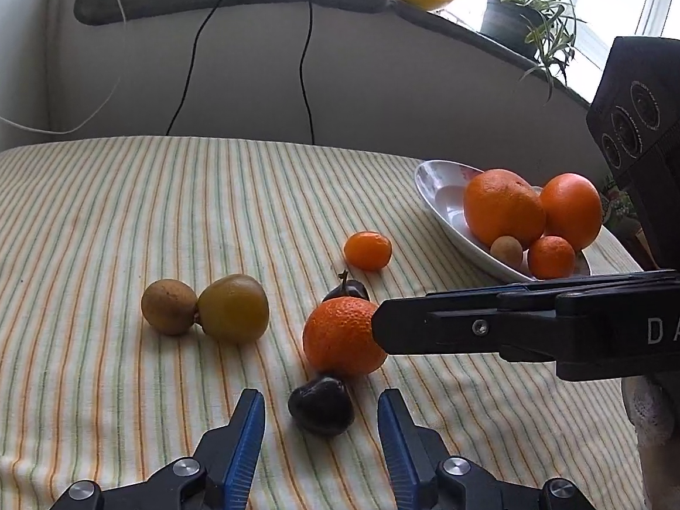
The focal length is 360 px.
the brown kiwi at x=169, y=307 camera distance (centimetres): 14.9
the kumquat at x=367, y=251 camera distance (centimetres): 21.5
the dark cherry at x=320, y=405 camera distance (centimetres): 13.1
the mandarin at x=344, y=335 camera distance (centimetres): 14.2
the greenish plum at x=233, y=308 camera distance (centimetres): 15.0
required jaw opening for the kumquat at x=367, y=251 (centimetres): 3.0
